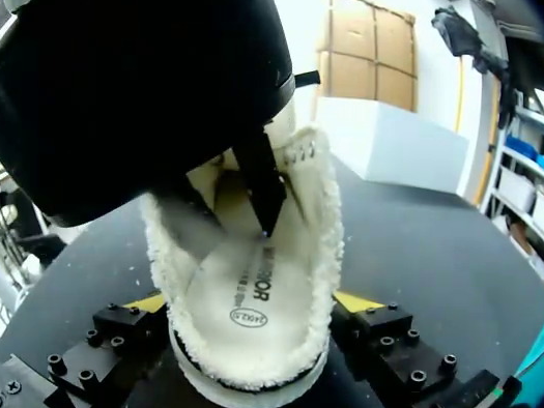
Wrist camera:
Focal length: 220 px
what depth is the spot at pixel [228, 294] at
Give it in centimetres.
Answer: 8.8 cm from the camera.
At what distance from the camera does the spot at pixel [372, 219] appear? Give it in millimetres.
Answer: The camera is 244 mm from the spot at pixel [372, 219].
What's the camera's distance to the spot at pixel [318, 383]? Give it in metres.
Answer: Maybe 0.081 m.
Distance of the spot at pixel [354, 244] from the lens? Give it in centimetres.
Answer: It's roughly 19.5 cm from the lens.
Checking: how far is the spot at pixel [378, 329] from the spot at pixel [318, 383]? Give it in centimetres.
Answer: Roughly 4.9 cm.
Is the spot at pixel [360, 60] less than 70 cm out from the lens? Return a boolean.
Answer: False
